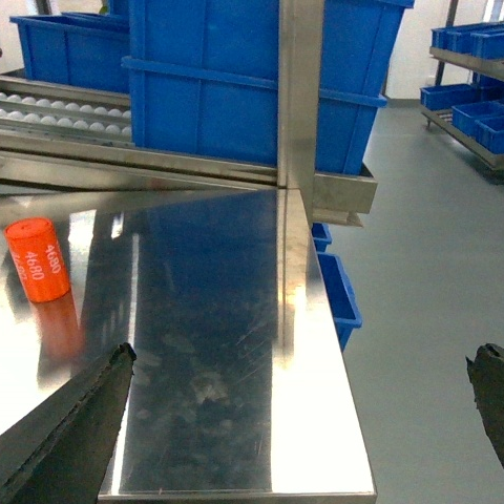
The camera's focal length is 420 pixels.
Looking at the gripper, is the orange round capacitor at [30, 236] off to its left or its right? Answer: For the orange round capacitor at [30, 236], it's left.
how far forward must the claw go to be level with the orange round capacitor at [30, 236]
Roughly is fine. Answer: 30 centimetres forward.
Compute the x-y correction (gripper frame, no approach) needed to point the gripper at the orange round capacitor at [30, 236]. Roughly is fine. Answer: Shift 25 centimetres left and 12 centimetres down.
